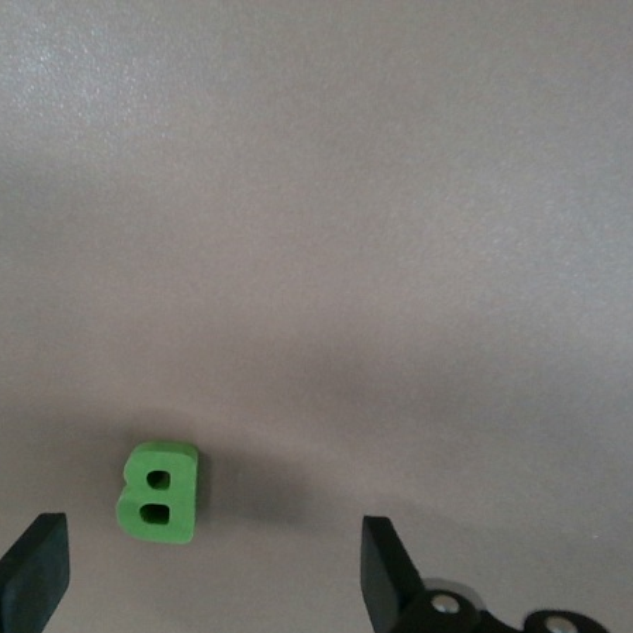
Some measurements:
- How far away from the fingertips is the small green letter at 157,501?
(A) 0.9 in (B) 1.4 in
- A
